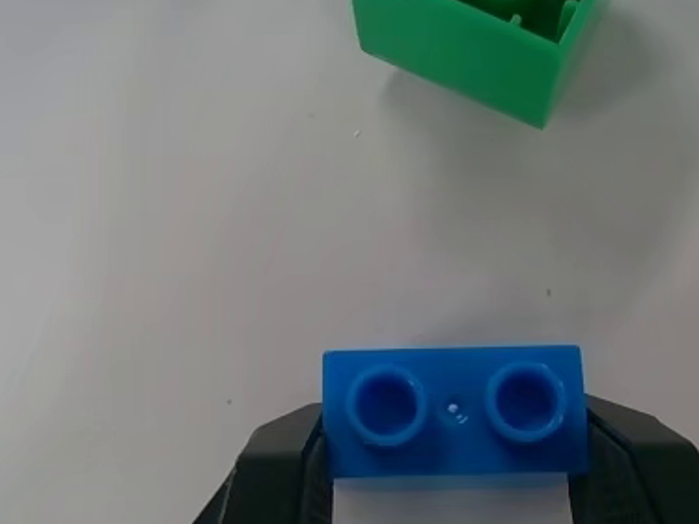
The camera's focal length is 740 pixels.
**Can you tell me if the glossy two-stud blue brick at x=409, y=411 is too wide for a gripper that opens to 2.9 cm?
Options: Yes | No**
No

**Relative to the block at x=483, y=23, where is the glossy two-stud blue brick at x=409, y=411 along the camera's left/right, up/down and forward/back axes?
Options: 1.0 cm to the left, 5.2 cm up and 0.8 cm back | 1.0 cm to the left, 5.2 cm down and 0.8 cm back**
1.0 cm to the left, 5.2 cm down and 0.8 cm back

